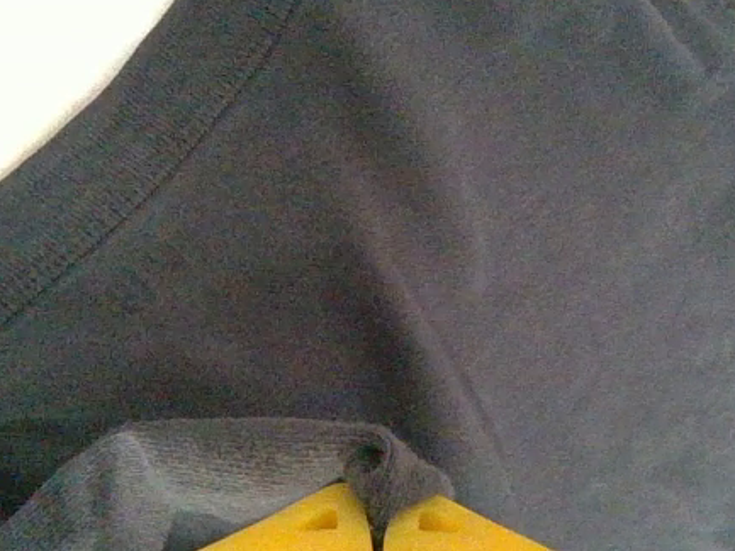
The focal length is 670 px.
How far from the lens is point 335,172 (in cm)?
18.5

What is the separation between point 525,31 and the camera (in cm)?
20.1

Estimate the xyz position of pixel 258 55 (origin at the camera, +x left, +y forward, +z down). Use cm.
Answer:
(2.8, 17.2, -5.7)

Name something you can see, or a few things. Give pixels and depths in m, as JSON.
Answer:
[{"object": "collar", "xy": [95, 234], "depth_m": 0.164}]

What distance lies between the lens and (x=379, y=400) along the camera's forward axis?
0.20m

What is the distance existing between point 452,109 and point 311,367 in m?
0.08

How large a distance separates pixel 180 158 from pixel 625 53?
14.5 centimetres

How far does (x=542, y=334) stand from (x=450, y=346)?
0.04m

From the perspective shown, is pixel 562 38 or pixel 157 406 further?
pixel 562 38

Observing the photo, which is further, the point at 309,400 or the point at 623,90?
the point at 623,90

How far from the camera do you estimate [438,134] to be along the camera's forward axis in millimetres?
193

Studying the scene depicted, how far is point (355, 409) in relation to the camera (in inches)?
7.55

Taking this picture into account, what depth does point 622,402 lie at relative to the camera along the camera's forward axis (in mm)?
241

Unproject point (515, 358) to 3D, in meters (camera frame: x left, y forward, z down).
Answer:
(-0.049, 0.219, 0.027)

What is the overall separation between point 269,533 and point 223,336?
106 millimetres

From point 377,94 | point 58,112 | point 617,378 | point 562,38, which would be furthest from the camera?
point 617,378

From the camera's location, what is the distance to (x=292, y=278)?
18.4 centimetres

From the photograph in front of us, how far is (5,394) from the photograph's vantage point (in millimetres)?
156
